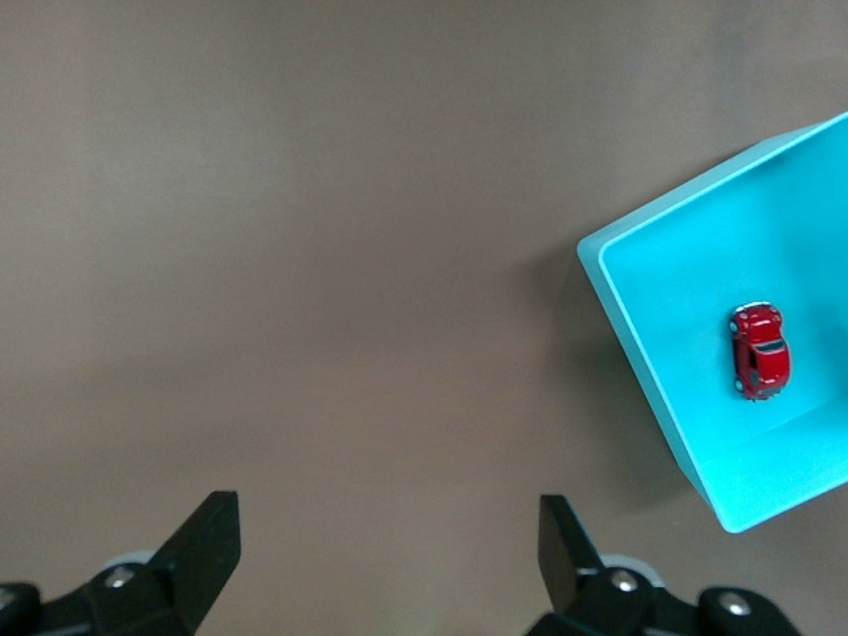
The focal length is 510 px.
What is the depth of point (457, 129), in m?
0.495
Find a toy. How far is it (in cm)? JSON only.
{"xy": [761, 351], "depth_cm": 52.2}
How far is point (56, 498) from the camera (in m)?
0.583
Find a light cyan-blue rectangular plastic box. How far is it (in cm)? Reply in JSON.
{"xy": [755, 231], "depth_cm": 52.4}
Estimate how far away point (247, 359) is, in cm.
54.7
